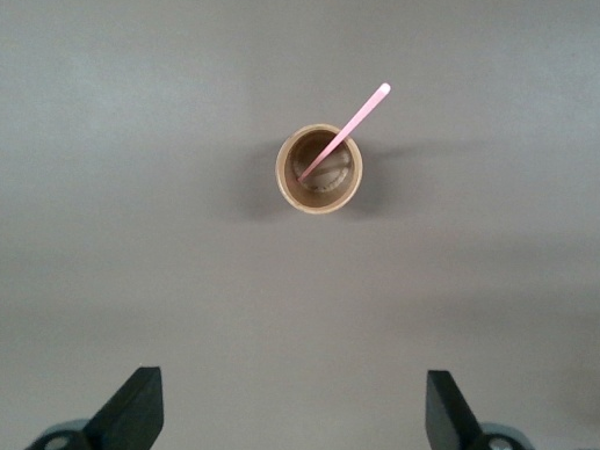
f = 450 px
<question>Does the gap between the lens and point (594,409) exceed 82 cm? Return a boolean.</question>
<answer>false</answer>
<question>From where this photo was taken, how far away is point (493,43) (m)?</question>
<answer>0.497 m</answer>
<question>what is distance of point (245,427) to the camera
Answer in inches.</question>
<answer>23.7 in</answer>
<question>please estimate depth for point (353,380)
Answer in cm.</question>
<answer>58.0 cm</answer>
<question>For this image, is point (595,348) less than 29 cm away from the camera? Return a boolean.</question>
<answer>false</answer>
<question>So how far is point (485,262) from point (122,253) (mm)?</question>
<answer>449 mm</answer>
